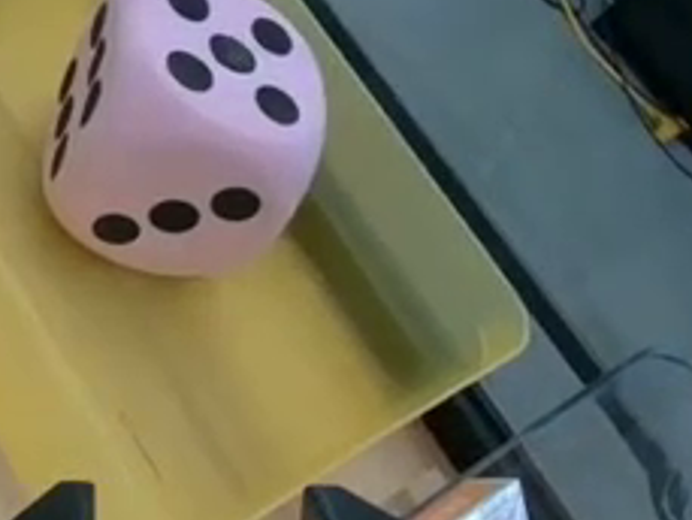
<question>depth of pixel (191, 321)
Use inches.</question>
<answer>14.7 inches.</answer>
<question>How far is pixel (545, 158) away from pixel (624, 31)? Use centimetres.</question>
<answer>63.1 centimetres.</answer>
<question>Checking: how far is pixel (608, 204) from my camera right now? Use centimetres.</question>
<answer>240.4 centimetres.</answer>
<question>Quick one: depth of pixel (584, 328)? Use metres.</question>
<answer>2.101 metres.</answer>
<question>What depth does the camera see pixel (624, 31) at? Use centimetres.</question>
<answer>281.3 centimetres.</answer>
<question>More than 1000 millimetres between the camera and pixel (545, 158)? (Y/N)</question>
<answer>Y.</answer>
